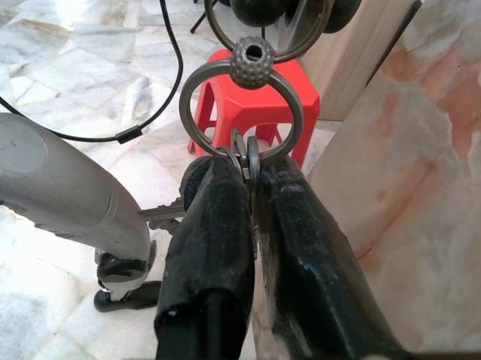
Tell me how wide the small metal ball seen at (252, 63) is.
1.0 cm
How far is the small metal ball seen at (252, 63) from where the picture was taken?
7.1 cm
